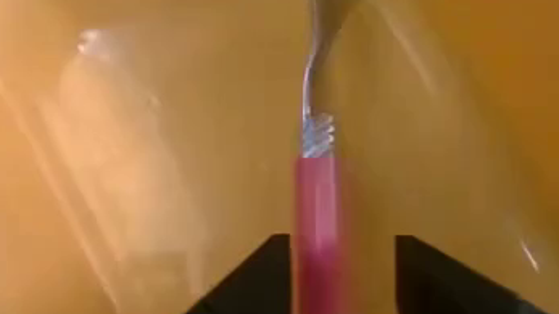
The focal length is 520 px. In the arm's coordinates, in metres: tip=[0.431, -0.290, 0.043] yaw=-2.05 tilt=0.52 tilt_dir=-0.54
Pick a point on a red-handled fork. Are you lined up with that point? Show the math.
Red-handled fork: at (318, 214)
Going straight down, the gripper lands at: (341, 252)
Gap right in the picture ≈ -0.005 m
Gap up in the picture ≈ 0.008 m
Picture right, in the arm's axes = (cos(yaw), sin(yaw)) = (cos(-2.05), sin(-2.05)) = (-0.461, -0.887)
Picture up, in the arm's axes = (-sin(yaw), cos(yaw)) = (0.887, -0.461)
Move = gap right × picture right + gap up × picture up = -0.005 × (-0.461, -0.887) + 0.008 × (0.887, -0.461) = (0.009, 0.001) m
Target = tip + move = (0.431, -0.290) + (0.009, 0.001) = (0.440, -0.289) m
Length of the move = √(0.009² + 0.001²) = 0.009 m
Lined up (within 0.02 m)? 0.009 < 0.02, so yes
